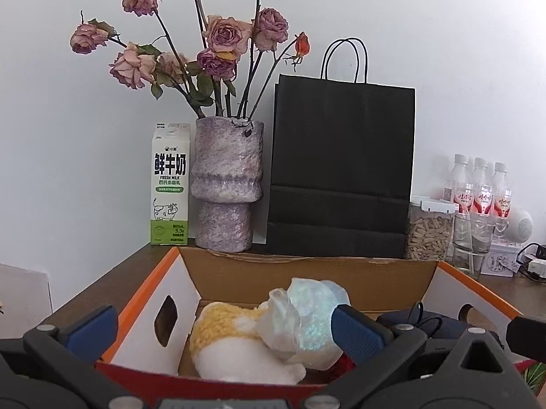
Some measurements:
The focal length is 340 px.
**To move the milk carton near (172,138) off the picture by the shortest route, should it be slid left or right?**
left

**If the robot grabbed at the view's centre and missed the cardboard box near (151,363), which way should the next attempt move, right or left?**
left

